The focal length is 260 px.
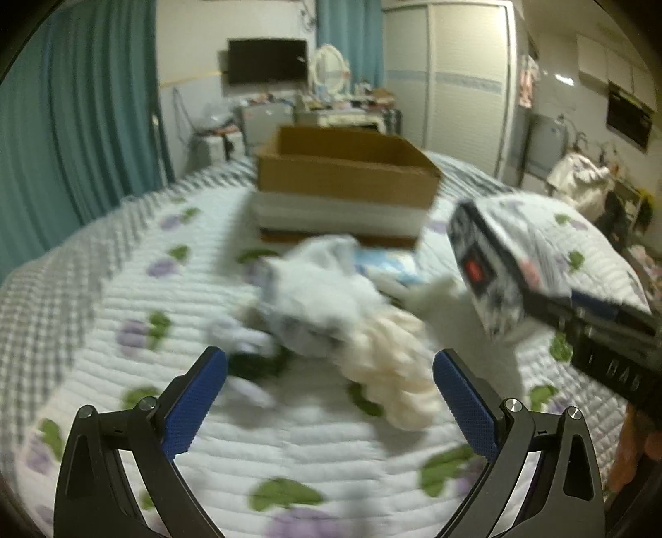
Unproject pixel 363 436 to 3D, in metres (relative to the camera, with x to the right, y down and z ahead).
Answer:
(0.025, 0.109, 0.151)

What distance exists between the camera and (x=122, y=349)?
0.190 metres

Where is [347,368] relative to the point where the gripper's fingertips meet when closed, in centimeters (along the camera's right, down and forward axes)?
(1.3, 2.3, 2.7)

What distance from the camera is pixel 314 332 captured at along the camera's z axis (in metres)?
0.155

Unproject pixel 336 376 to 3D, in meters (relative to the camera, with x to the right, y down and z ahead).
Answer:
(0.007, 0.075, 0.185)

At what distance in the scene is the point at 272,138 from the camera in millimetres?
311

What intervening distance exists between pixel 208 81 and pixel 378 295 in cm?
212.8

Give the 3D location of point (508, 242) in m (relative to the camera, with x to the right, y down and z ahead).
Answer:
(0.127, -0.025, 0.145)

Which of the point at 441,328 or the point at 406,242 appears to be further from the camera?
the point at 406,242

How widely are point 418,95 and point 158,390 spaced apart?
283.9cm

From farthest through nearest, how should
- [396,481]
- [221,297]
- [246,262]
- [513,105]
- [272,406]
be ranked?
[513,105], [246,262], [221,297], [272,406], [396,481]

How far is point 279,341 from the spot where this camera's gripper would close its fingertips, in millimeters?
47

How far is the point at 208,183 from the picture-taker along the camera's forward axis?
418 mm

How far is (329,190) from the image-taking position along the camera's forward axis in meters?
0.258

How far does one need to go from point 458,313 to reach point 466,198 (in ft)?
1.145

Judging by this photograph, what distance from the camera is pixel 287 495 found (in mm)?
121

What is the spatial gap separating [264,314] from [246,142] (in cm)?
173.7

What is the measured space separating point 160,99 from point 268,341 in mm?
2101

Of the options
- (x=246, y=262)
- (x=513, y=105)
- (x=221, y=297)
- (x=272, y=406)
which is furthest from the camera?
(x=513, y=105)

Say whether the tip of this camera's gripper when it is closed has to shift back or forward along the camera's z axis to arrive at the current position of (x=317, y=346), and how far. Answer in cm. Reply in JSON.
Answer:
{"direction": "forward", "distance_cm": 3.2}

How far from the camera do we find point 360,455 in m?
0.141

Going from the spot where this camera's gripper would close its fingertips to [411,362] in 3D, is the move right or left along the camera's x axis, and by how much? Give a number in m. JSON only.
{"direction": "right", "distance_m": 0.051}

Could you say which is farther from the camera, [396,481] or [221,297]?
[221,297]

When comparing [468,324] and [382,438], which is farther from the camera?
[468,324]

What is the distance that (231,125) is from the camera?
55.92 inches

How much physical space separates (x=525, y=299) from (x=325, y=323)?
0.425ft

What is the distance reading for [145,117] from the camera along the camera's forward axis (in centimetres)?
126.3
